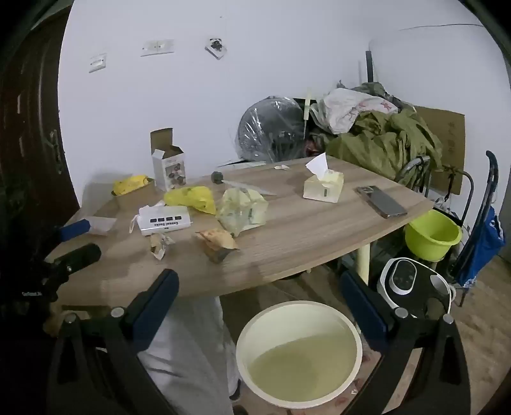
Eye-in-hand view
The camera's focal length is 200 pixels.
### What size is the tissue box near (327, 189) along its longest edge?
Around 9.5 cm long.

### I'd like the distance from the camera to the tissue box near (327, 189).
That's 45.2 cm.

